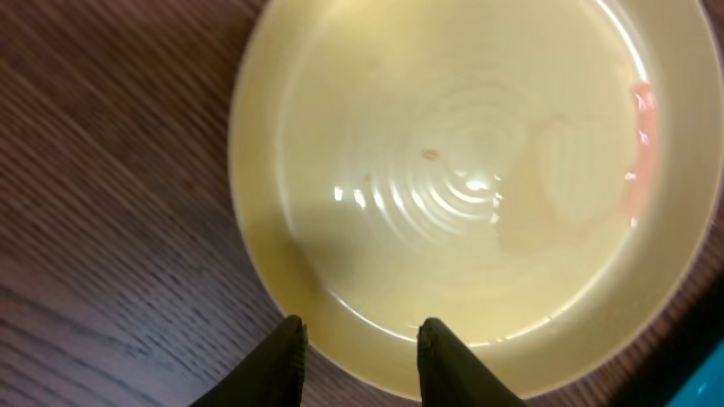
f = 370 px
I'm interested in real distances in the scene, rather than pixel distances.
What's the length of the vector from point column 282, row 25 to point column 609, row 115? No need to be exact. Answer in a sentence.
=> They're about 0.13 m apart.
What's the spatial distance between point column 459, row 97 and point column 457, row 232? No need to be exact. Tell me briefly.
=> Around 0.05 m, point to point.
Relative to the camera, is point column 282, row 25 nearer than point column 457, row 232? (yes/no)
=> Yes
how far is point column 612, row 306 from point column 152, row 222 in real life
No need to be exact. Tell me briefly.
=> Estimated: 0.19 m.
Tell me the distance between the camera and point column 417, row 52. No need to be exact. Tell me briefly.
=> 0.14 m, roughly.
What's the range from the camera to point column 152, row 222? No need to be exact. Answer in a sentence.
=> Its depth is about 0.14 m.
